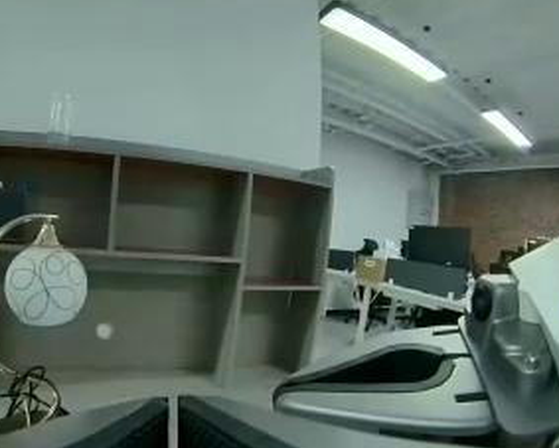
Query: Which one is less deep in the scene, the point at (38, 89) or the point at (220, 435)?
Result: point at (220, 435)
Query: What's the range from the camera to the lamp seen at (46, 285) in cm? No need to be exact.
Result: 31
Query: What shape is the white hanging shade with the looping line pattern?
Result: Round, like a globe
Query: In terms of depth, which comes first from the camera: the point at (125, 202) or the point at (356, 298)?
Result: point at (125, 202)
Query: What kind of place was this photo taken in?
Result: It was taken indoors, in what looks like an office or workspace.
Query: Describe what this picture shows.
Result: An office-like room has a grey shelf unit with open compartments, a round white patterned lamp on the left, grey and black equipment in the foreground, and desks with dark screens near a brick wall in the background.
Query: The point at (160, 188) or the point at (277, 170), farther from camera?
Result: point at (277, 170)
